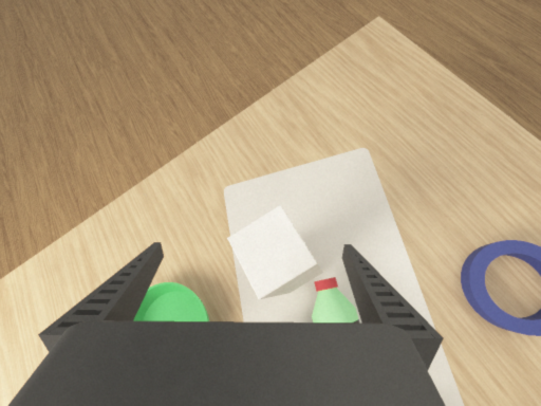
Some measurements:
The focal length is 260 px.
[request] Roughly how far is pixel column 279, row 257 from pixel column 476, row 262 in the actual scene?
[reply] 27 cm.
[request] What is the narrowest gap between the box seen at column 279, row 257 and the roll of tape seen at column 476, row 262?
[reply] 18 cm.
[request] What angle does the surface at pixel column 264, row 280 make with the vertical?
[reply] 90 degrees.
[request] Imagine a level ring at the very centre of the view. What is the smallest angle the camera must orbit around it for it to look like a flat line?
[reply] 69 degrees.
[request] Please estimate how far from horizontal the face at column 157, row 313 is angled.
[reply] 0 degrees.
